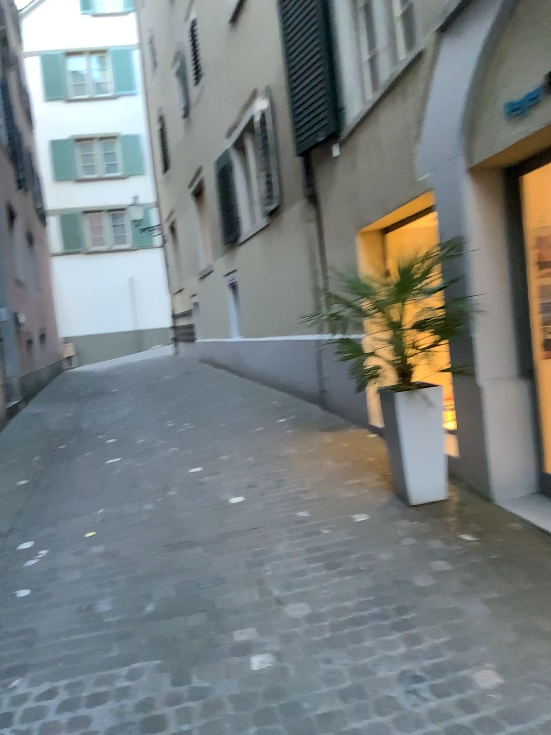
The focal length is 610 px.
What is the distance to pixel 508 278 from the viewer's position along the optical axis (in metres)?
3.67

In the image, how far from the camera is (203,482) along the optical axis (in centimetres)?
461

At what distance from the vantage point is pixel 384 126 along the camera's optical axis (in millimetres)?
4352

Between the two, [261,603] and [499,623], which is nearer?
[499,623]

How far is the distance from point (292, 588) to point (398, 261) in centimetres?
217

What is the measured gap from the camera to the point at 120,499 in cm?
436

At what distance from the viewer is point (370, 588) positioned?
2.77 m

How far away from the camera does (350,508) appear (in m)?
3.79

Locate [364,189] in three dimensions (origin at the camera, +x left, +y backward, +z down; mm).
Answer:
(-696, -4719, -1311)

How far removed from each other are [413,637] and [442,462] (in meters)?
1.54

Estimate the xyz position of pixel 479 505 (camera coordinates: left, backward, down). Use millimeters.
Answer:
(-1204, -3590, 856)

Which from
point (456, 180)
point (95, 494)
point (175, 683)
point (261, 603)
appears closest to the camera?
point (175, 683)

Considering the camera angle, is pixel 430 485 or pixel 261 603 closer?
pixel 261 603

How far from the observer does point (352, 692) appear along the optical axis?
2.08 m

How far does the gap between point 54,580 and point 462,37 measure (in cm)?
364

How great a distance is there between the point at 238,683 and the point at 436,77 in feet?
10.9

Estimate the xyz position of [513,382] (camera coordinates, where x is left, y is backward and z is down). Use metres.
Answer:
(-1.45, -3.70, 0.14)

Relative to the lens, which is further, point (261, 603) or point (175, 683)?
point (261, 603)

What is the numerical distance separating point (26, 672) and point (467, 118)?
137 inches

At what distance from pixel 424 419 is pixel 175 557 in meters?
1.64

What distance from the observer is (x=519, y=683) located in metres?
2.03

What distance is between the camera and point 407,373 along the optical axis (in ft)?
12.3

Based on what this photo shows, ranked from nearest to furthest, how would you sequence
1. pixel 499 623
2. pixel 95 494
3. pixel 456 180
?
pixel 499 623
pixel 456 180
pixel 95 494
